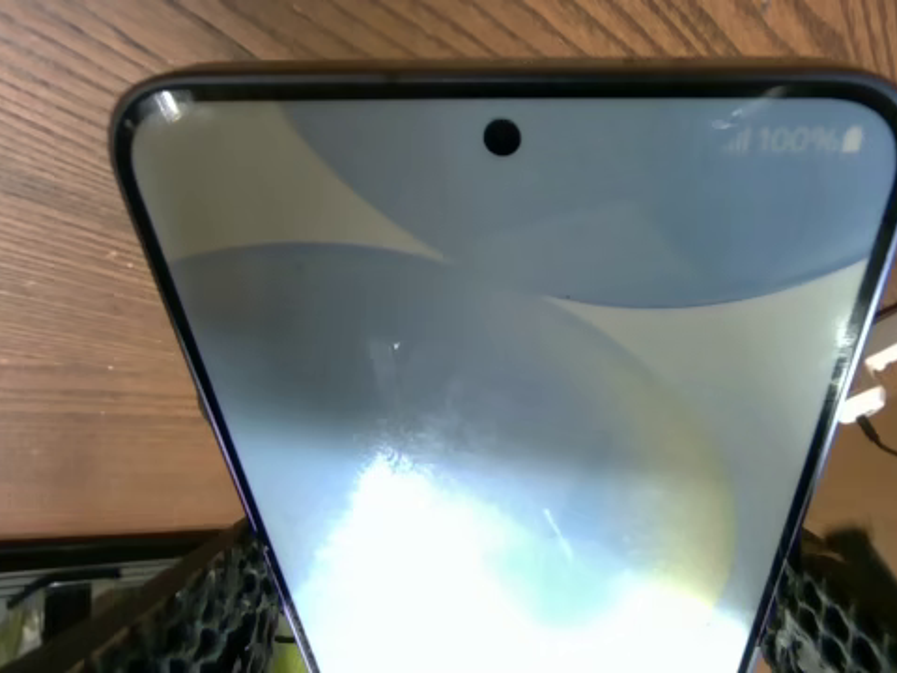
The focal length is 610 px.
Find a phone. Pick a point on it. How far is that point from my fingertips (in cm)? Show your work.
Where the fingertips would meet: at (528, 552), depth: about 9.5 cm
Phone: at (518, 270), depth: about 6.2 cm
Forward = object depth - fingertip depth = 6.2 - 9.5 = -3.3 cm
Right of the fingertips: about -0.1 cm
Down from the fingertips: about -4.1 cm
Distance = sqrt(forward^2 + right^2 + down^2) = sqrt((-3.3)^2 + (-0.1)^2 + (-4.1)^2) = 5.3 cm
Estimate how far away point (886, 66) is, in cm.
22.7
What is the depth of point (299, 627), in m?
0.098
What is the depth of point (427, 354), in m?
0.069
